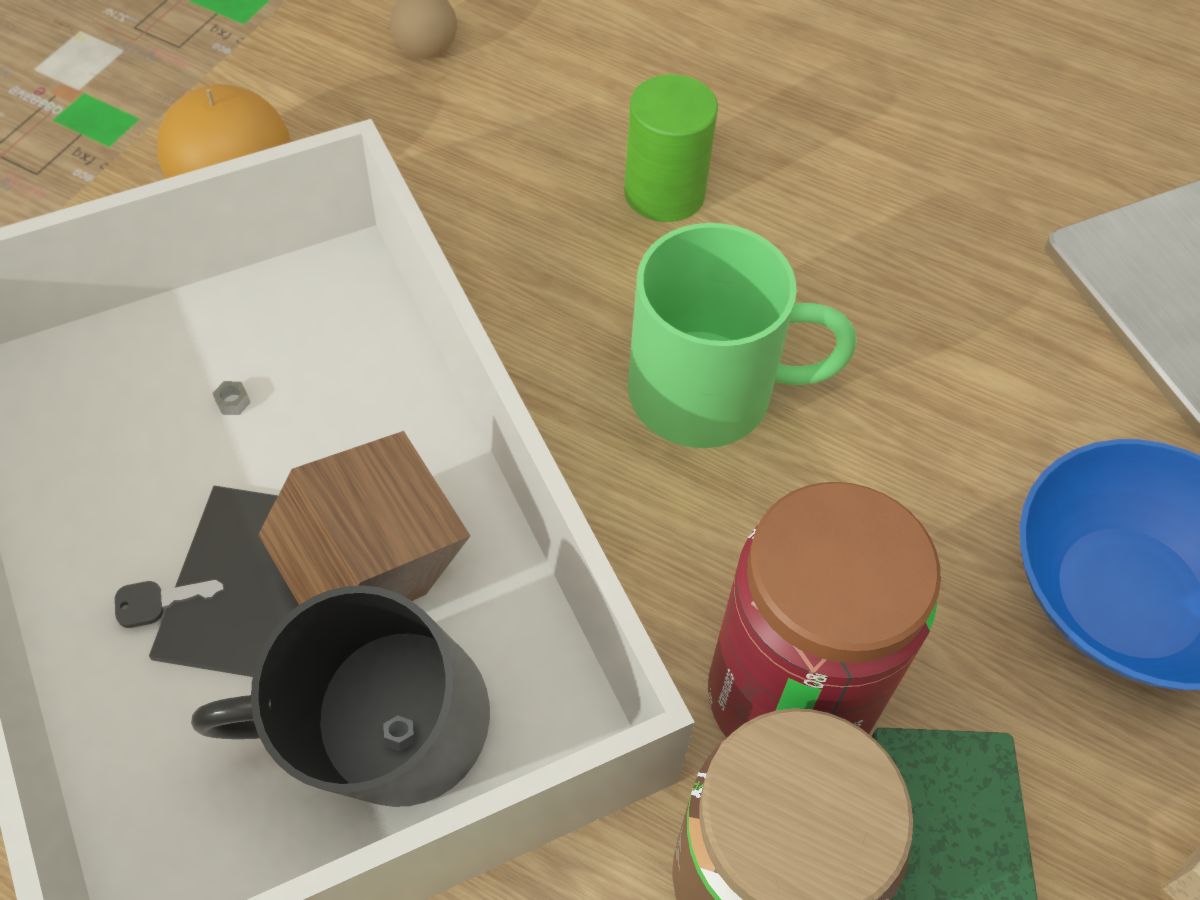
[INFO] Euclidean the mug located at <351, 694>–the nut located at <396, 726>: 0.027 meters.
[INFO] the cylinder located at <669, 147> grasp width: 0.048 meters.
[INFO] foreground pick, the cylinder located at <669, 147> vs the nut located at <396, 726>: The nut.
